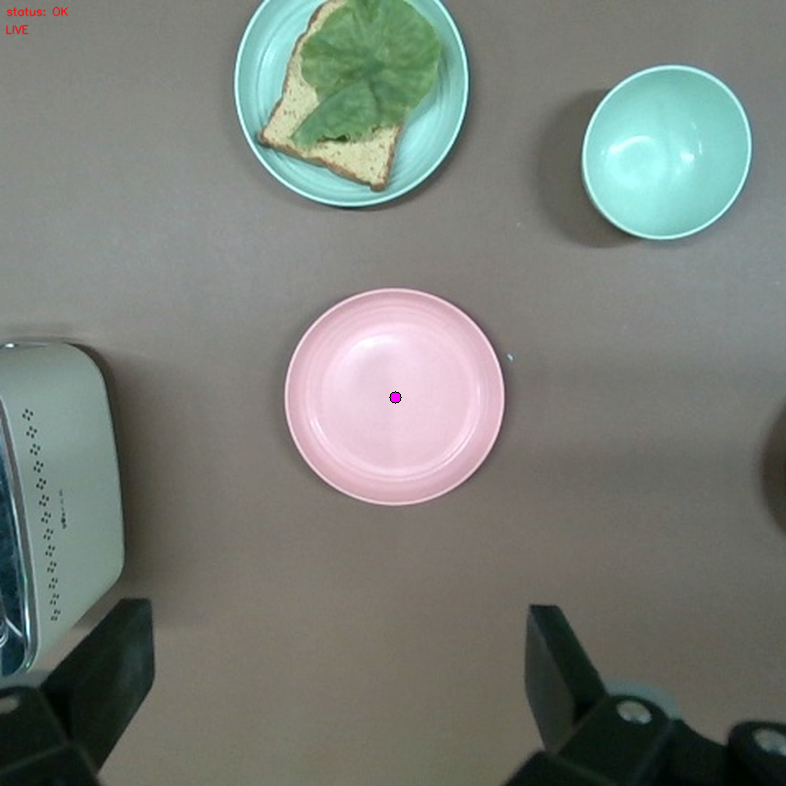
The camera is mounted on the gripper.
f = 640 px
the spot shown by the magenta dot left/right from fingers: right: 24 mm
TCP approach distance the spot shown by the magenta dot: 440 mm
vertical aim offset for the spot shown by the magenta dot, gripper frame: up: 26 mm
